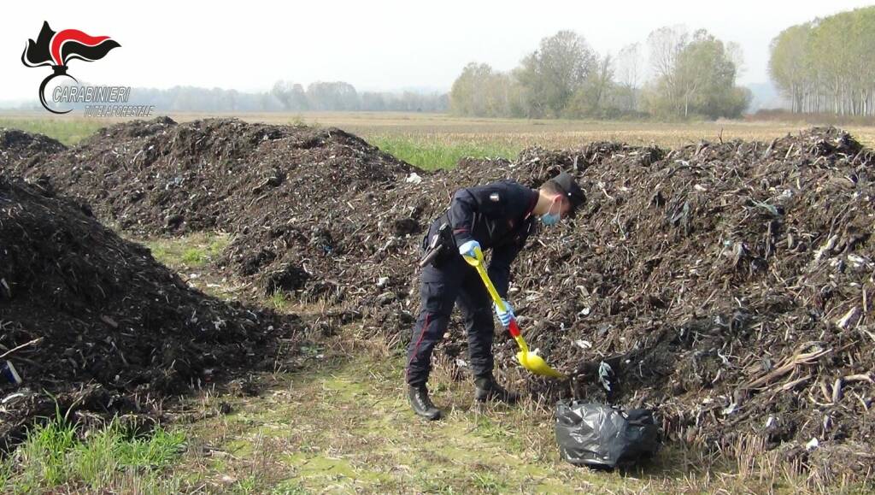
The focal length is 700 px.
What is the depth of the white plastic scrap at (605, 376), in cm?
441.0
